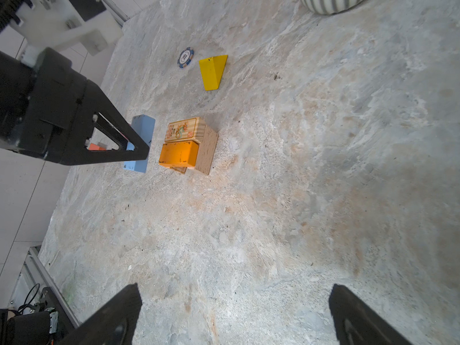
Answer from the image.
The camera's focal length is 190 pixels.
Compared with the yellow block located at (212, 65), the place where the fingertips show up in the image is lower.
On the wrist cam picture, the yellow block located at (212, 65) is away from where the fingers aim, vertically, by 10.8 cm up.
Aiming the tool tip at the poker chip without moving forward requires 8.5 cm left and 13.2 cm up.
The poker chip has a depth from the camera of 37.7 cm.
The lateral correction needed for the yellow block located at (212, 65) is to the left.
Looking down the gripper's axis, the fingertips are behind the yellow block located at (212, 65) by 27.9 cm.
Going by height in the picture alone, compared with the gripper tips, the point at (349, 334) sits lower.
